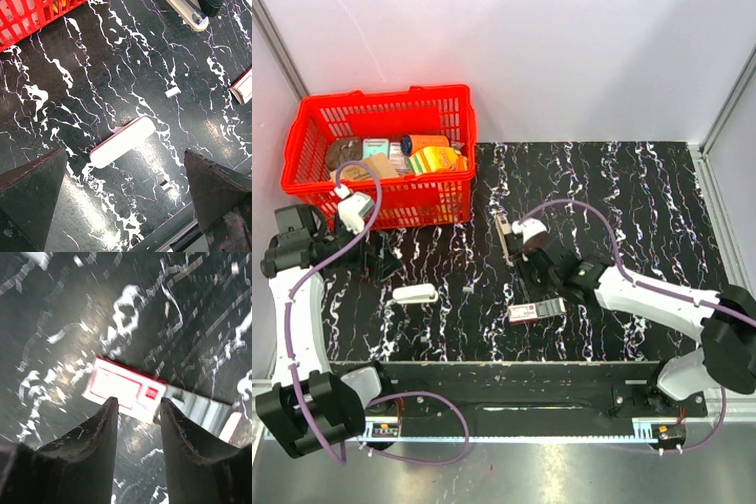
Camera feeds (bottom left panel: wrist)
What distance separates the small red-and-white box at 129,390 from the camera? Tell me briefly. Answer: Somewhere near 218 millimetres.
Q: distance between pixel 173,405 and pixel 102,262? Tell me briefly. Answer: Close to 153 millimetres.
How much further from the lens than pixel 173,405 is pixel 63,351? Tell me briefly. Answer: Around 112 millimetres, I think.
How far away from the viewer does pixel 168,328 sit? Tell me briefly. Answer: The depth is 214 millimetres.
Tell me which of pixel 50,483 and pixel 177,410 is more distant from the lens. Tell me briefly. Answer: Pixel 177,410, by depth.
